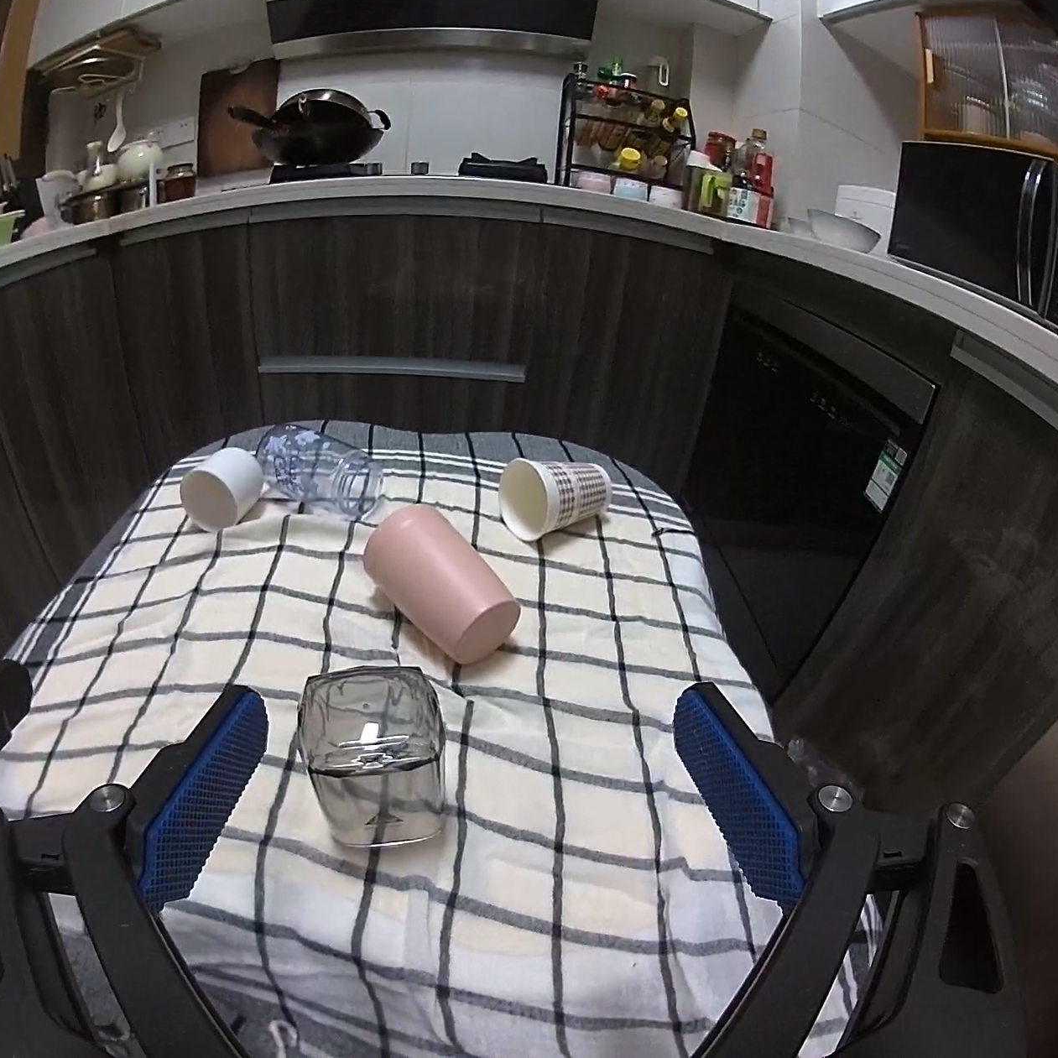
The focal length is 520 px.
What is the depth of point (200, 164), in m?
1.133
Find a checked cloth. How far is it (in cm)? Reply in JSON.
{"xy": [581, 908], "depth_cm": 21.8}
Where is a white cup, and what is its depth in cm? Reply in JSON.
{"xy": [217, 492], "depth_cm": 42.6}
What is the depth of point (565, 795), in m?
0.277
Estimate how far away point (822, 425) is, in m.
0.610
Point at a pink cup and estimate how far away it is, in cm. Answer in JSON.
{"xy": [436, 578], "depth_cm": 34.5}
